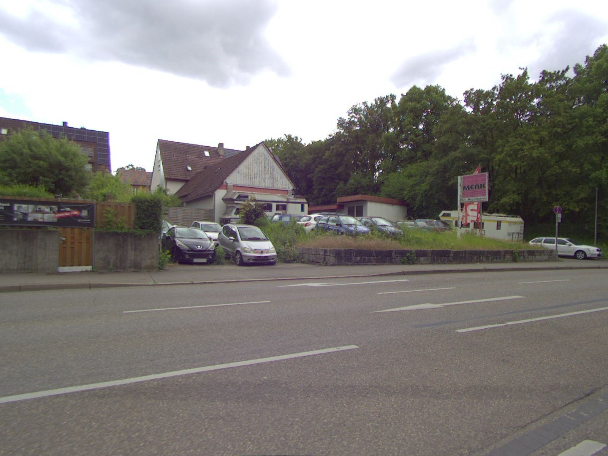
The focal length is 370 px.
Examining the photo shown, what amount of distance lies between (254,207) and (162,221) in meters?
11.0

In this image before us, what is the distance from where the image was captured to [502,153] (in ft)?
113

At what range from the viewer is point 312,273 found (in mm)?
12699

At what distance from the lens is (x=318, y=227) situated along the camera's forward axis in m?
19.0

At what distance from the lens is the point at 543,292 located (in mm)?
9810

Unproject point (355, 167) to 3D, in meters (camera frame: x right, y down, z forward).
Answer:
(7.65, -8.86, 57.02)

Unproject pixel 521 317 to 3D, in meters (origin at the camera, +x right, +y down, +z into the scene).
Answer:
(3.88, 1.54, 6.90)

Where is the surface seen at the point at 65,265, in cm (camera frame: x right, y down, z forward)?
(-734, 111, 1110)

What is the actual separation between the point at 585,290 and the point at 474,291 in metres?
3.30

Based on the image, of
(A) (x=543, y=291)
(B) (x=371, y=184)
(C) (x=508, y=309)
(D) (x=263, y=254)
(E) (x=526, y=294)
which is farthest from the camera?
(B) (x=371, y=184)

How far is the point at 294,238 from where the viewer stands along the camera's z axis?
63.3 feet

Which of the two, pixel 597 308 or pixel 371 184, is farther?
pixel 371 184

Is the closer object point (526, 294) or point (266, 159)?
point (526, 294)

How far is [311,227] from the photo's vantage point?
66.5 feet

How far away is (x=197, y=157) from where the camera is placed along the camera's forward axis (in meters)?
50.4

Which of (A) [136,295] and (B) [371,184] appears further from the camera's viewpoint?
(B) [371,184]

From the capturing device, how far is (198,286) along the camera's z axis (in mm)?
9299

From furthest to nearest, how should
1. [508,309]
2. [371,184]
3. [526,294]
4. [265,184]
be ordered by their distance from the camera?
[371,184] → [265,184] → [526,294] → [508,309]

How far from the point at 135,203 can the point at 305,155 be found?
49.2 m

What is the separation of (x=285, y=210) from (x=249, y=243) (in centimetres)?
1510

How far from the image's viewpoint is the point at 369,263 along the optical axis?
615 inches

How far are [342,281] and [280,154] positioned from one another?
193 ft

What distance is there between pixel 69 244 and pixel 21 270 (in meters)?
1.40
